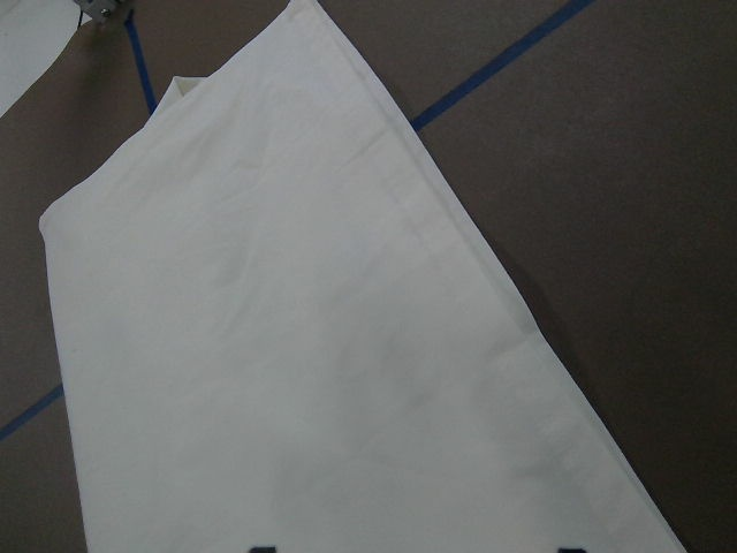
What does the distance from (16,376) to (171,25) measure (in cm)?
36.0

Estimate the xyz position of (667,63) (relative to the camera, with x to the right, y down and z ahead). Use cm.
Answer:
(15.6, -11.1, 27.9)

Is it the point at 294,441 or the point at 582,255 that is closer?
the point at 582,255

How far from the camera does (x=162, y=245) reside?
1.412 ft

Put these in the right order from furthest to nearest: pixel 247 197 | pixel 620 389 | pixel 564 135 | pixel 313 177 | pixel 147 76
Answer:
pixel 147 76 > pixel 247 197 > pixel 313 177 > pixel 564 135 > pixel 620 389

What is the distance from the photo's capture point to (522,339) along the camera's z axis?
10.62 inches

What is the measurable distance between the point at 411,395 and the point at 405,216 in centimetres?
10.8

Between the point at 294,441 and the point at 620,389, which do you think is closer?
the point at 620,389

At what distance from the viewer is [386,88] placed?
14.40 inches

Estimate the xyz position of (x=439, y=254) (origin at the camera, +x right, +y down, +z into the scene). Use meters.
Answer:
(0.040, -0.012, 0.307)

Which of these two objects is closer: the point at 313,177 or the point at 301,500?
the point at 301,500

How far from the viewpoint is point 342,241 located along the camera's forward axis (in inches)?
13.46

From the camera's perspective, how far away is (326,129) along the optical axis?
38.2 centimetres

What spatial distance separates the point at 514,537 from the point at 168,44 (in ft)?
1.678

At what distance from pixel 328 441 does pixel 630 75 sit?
0.262 metres

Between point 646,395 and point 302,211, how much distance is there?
23.5 cm

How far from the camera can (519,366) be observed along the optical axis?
0.266 metres

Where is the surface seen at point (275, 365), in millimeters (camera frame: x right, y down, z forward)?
(-60, 58, 338)

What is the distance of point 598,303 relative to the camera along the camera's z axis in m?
0.261

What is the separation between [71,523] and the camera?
39.0cm

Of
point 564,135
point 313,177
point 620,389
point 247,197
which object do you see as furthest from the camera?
point 247,197

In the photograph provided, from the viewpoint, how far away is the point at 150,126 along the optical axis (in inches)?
19.31

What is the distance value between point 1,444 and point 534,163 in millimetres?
486
